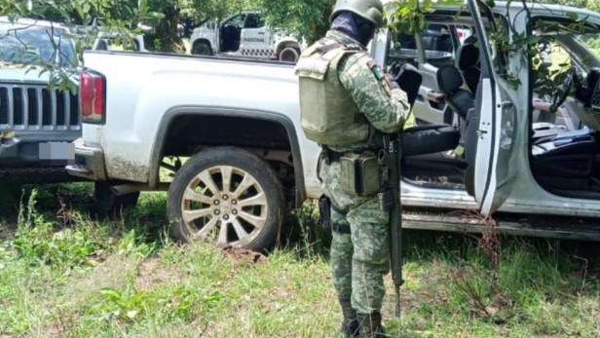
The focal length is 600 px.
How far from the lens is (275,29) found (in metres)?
10.7

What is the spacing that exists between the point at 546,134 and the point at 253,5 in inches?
289

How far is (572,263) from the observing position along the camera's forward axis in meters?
4.15

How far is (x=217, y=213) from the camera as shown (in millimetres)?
4270

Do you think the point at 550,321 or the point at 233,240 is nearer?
the point at 550,321

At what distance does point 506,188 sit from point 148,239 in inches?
105

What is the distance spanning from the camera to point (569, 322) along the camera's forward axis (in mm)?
3372

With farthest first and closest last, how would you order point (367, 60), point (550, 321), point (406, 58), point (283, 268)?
point (406, 58) → point (283, 268) → point (550, 321) → point (367, 60)

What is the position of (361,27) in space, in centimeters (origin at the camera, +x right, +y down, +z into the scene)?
(31, -70, 299)

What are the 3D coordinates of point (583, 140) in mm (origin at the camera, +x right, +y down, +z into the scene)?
(2246, -224, 4756)

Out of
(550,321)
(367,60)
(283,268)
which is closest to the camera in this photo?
(367,60)

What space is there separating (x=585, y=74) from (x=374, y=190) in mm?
2621

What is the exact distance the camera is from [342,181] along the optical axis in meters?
3.00

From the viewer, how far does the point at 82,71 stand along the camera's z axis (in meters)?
4.18

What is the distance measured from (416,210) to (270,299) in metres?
1.19

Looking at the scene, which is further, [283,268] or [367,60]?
[283,268]

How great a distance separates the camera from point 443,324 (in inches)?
132

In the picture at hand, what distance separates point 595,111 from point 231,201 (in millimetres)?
2796

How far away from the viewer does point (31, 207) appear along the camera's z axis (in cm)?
419

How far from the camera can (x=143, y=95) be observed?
420 cm

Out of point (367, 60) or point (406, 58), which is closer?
point (367, 60)

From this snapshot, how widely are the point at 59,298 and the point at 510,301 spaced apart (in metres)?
2.64

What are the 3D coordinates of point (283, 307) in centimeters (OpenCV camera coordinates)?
(-9, 80, 351)
